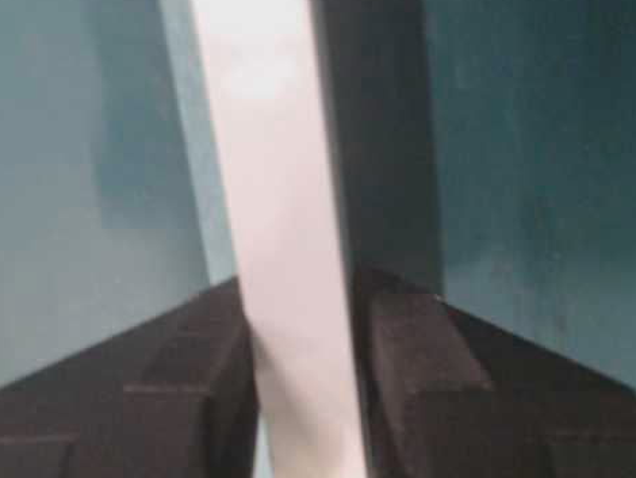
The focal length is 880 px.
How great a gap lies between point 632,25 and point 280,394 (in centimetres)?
8.6

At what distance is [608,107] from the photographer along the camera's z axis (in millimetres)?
156

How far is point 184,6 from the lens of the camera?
15.4 centimetres

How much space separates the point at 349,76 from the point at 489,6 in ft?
0.088

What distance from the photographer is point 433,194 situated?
0.164m

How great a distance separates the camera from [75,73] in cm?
16.0

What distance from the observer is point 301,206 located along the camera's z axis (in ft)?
0.397

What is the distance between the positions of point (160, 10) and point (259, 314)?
6.1 centimetres

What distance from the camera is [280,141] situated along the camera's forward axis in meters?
0.118

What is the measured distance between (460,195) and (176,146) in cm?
5.4

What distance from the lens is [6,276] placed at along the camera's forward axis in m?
0.176

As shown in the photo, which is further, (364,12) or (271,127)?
(364,12)

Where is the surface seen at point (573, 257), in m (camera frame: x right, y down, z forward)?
(0.048, 0.004, 0.167)

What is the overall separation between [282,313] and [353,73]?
5.1cm

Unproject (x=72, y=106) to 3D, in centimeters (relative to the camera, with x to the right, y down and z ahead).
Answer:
(-4.5, -2.4, 16.2)

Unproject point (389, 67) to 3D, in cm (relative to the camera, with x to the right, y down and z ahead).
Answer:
(1.3, -3.0, 15.6)

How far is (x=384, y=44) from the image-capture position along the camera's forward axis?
15.4 cm

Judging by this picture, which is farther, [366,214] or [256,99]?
[366,214]

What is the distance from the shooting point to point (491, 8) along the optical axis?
151 millimetres

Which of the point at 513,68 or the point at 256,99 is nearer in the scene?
the point at 256,99

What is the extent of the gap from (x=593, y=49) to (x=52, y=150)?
0.100 metres
